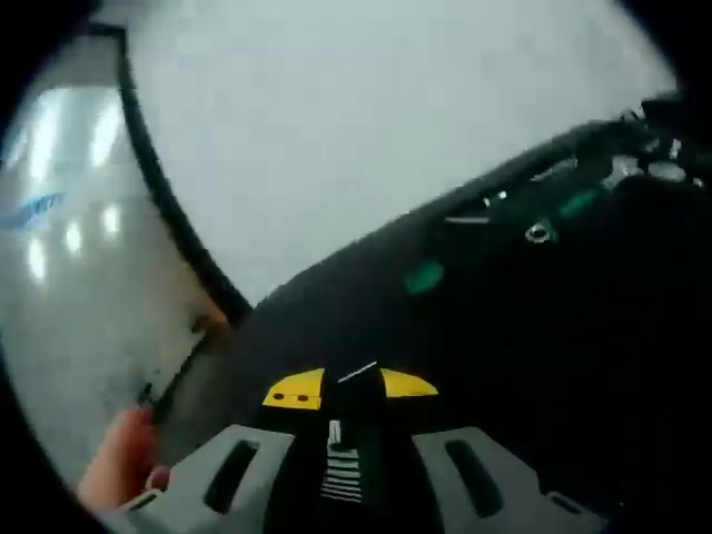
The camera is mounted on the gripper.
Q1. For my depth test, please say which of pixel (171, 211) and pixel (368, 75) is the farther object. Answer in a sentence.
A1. I'd go with pixel (171, 211).

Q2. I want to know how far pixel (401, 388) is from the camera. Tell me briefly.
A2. Roughly 8.5 centimeters from the viewpoint.

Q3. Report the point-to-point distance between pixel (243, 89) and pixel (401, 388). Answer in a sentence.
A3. I get 63.1 centimeters.

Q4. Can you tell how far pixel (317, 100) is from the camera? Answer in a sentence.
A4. I'd estimate 41.0 centimeters.

